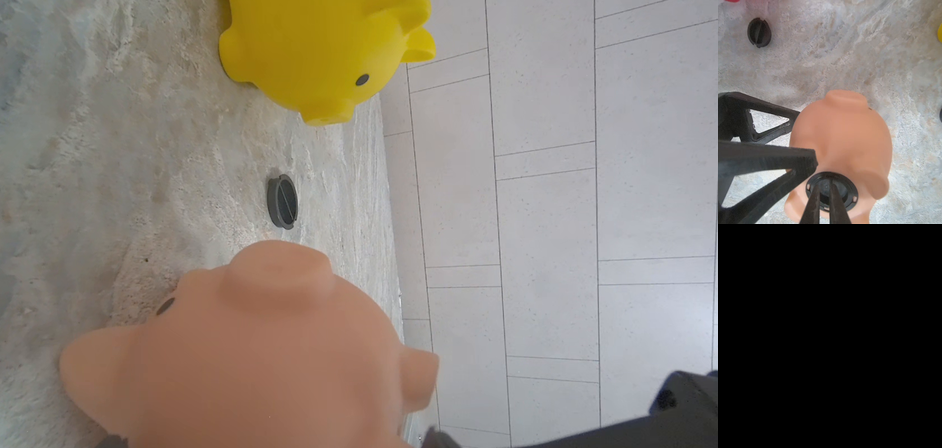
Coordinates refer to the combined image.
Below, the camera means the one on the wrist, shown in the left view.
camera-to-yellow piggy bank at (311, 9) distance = 0.19 meters
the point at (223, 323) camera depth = 0.10 meters
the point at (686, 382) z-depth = 0.14 meters
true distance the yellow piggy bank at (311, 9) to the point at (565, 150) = 0.59 meters
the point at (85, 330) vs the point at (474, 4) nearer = The point at (85, 330)
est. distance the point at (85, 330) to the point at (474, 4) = 0.71 meters
